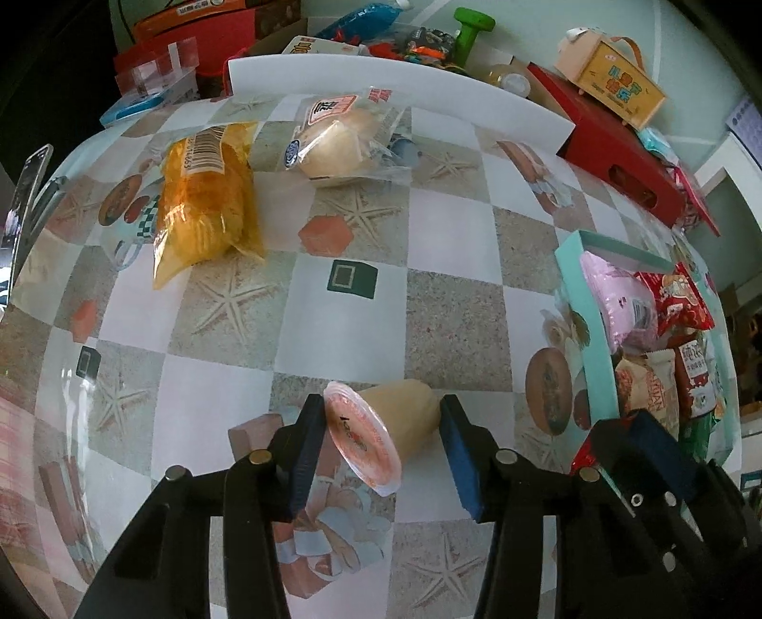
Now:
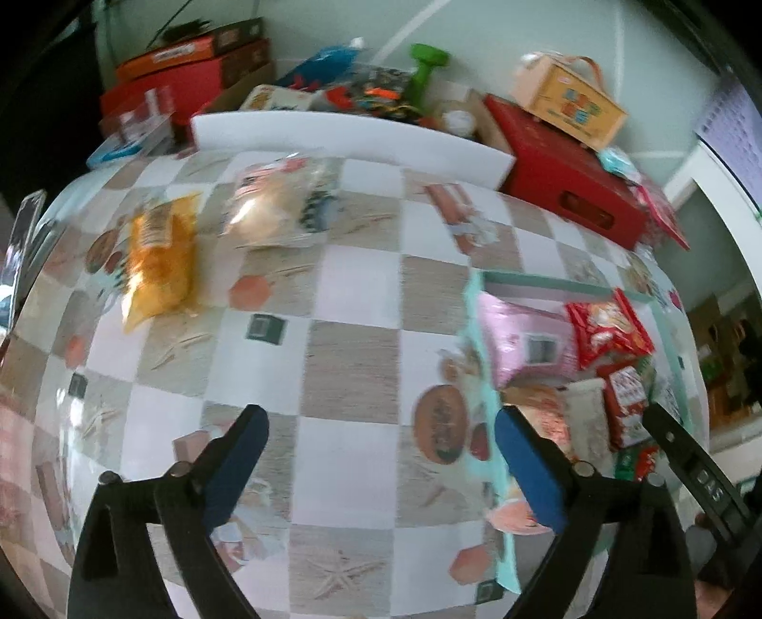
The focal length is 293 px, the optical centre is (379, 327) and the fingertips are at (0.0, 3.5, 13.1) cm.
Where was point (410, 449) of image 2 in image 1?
[524, 420]
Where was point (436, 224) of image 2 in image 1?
[519, 179]
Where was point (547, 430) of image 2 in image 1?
[651, 396]
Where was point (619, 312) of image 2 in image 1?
[688, 285]
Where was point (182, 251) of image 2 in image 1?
[238, 181]
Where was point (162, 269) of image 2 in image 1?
[214, 199]
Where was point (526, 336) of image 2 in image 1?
[632, 300]
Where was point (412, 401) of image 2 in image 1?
[524, 365]
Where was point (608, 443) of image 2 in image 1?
[678, 413]
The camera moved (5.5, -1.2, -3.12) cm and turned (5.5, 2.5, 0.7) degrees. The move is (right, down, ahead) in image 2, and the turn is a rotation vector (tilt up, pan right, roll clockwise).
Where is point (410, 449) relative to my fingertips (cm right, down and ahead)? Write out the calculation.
In image 1: (524, 420)
Lens distortion: too large to triangulate
Estimated depth ≈ 17.0 cm
Right of the camera ≈ 1.9 cm
Down from the camera ≈ 7.5 cm
From the fingertips = (right, down, depth) − fingertips = (1.9, 7.5, 17.0) − (0.0, 3.5, 13.1) = (1.9, 4.0, 3.9) cm
Between the fingers? no
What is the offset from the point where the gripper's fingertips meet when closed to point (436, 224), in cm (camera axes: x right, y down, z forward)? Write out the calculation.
In image 1: (519, 179)
Lens distortion: too large to triangulate
Estimated depth ≈ 25.5 cm
Right of the camera ≈ 5.3 cm
Down from the camera ≈ -9.5 cm
From the fingertips = (right, down, depth) − fingertips = (5.3, -9.5, 25.5) − (0.0, 3.5, 13.1) = (5.3, -13.0, 12.4) cm
Between the fingers? no
